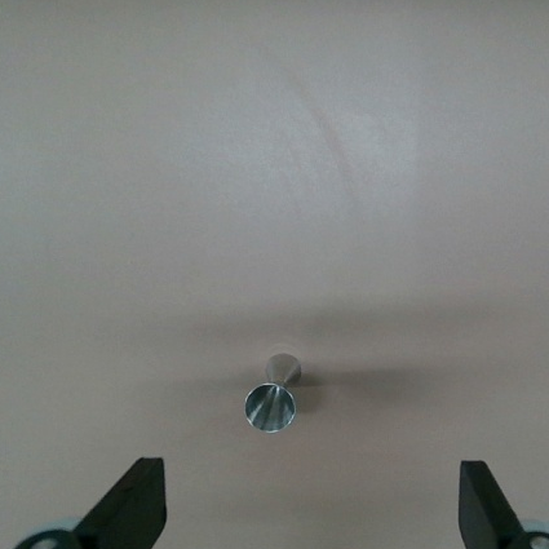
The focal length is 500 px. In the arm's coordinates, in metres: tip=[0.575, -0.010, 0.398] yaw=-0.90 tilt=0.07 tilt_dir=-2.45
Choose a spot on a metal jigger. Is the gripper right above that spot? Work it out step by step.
Metal jigger: at (269, 403)
Spot straight below the gripper: (337, 278)
Gap right in the image ≈ -0.066 m
Gap up in the image ≈ -0.104 m
Image right, in the arm's axes = (cos(yaw), sin(yaw)) = (cos(-0.90), sin(-0.90)) = (0.622, -0.783)
Image up, in the arm's axes = (-sin(yaw), cos(yaw)) = (0.783, 0.622)
Move = gap right × image right + gap up × image up = -0.066 × (0.622, -0.783) + (-0.104) × (0.783, 0.622) = (-0.122, -0.013) m
Goal = tip + move = (0.575, -0.010) + (-0.122, -0.013) = (0.453, -0.023) m
Length of the move = √((-0.122)² + (-0.013)²) = 0.123 m
Lined up (within 0.02 m)? 0.123 ≥ 0.02, so no
